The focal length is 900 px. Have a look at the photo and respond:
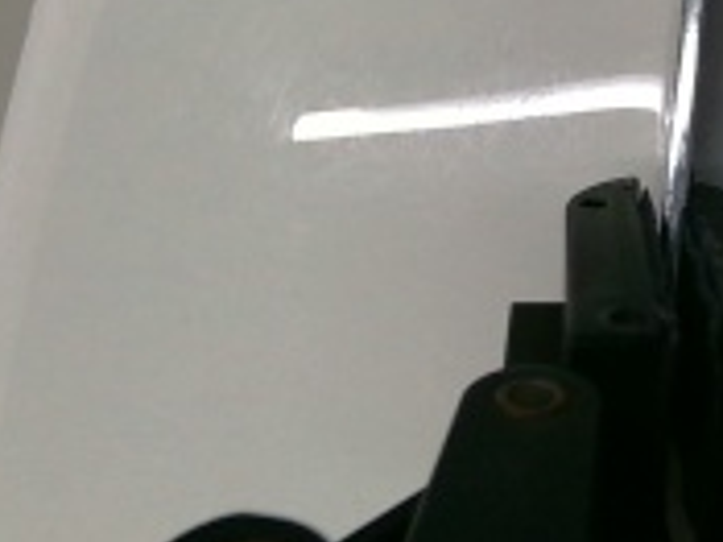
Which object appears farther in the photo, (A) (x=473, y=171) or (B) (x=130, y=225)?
(B) (x=130, y=225)

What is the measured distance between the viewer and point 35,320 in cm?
16.6

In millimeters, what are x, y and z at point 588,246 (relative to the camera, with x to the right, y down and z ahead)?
(21, -2, 82)

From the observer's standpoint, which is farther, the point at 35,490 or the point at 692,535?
the point at 35,490

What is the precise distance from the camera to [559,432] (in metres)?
0.064

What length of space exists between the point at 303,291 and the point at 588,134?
0.148 ft

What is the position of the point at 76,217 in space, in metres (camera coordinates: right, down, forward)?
(-0.046, -0.010, 0.164)

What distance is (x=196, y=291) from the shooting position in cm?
13.9

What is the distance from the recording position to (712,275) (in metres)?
0.075

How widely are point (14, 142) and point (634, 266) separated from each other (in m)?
0.136

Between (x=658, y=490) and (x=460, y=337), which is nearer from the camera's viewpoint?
(x=658, y=490)

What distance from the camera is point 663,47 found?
0.095m

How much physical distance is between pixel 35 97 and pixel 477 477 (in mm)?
144

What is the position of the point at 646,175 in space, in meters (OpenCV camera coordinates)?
(0.031, -0.010, 0.095)

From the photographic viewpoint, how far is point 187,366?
0.448 ft

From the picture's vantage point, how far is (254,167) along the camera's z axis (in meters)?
0.135

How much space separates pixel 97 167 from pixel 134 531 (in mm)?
61

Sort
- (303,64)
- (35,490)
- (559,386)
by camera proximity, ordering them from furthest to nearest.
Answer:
(35,490), (303,64), (559,386)

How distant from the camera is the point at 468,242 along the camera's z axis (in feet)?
0.352

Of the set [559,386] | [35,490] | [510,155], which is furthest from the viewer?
[35,490]

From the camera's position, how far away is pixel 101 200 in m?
0.160

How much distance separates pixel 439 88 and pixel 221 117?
0.137 ft
